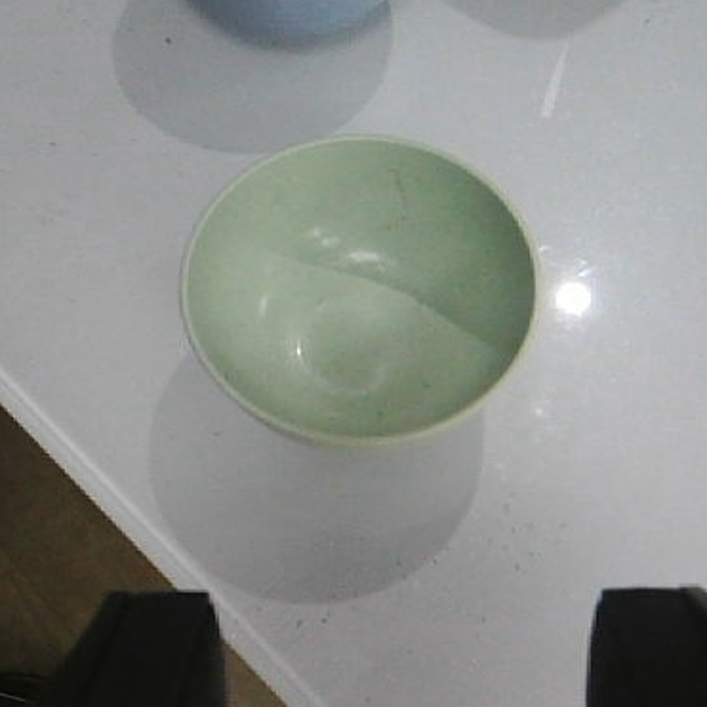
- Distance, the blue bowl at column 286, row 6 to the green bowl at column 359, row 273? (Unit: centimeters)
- approximately 12.5 centimeters
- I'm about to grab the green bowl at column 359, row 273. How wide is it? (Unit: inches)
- approximately 5.0 inches
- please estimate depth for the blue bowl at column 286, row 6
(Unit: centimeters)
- approximately 41.5 centimeters
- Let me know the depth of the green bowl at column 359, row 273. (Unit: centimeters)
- approximately 39.7 centimeters
